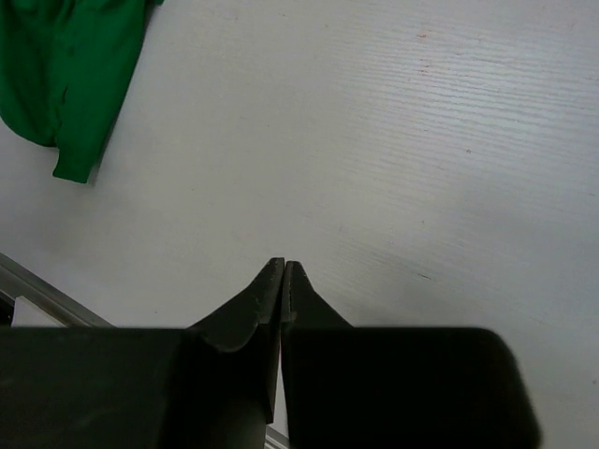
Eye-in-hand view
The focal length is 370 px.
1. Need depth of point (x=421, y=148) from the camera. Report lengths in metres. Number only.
0.229
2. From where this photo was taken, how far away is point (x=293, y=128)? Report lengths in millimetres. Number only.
265
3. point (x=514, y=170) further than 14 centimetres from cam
yes
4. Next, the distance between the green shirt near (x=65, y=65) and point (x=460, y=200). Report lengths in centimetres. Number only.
39.1
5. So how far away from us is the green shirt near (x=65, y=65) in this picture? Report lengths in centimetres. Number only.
36.4
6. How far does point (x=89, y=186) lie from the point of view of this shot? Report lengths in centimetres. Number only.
36.2
